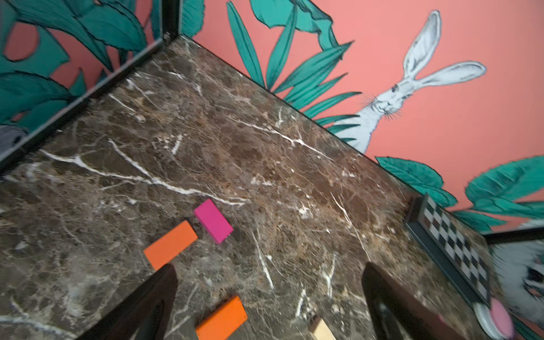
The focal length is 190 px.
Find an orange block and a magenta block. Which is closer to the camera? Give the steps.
Orange block: pixel (178, 238), depth: about 25.9 cm
Magenta block: pixel (208, 214), depth: about 29.0 cm
Comparison: 25.9 < 29.0
Closer: orange block
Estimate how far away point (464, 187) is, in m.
0.58
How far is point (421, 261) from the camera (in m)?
0.47
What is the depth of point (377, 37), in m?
0.38
